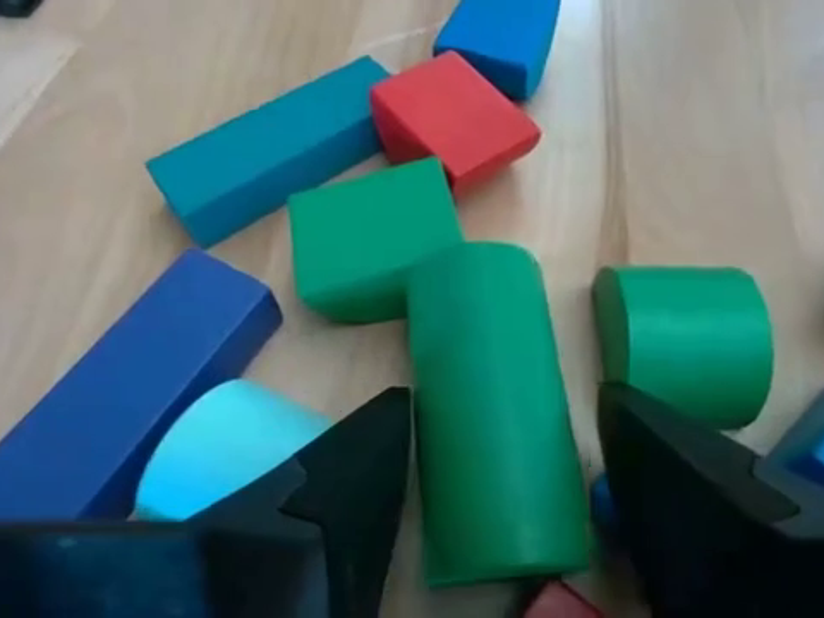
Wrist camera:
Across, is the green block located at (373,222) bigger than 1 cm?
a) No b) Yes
b)

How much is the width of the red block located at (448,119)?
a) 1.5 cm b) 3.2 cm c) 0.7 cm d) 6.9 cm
b)

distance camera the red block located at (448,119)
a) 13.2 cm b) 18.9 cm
a)

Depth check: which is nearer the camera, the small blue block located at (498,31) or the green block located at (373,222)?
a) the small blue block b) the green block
b)

